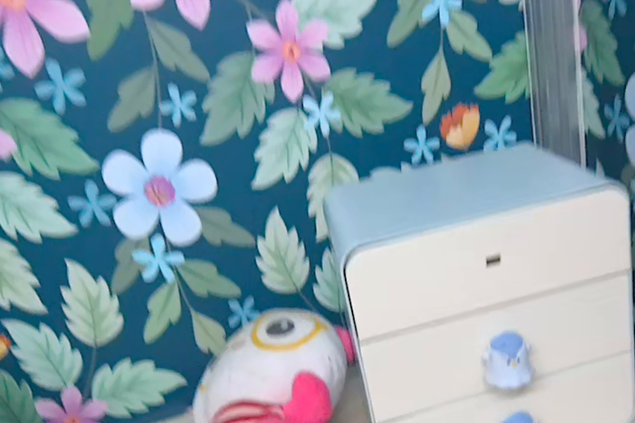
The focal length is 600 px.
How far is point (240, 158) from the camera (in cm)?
51.1
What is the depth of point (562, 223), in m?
0.353
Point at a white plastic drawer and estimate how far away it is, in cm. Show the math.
Position in the image: (422, 279)
Endpoints: (348, 297), (628, 225)
Size in pixels = √((628 − 348)² + (297 − 225)²) = 289 px
True size ≈ 17.0 cm
Distance from the camera = focal length × true size / size in pixels = 600 × 17.0 / 289 = 35.3 cm
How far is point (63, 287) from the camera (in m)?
0.511
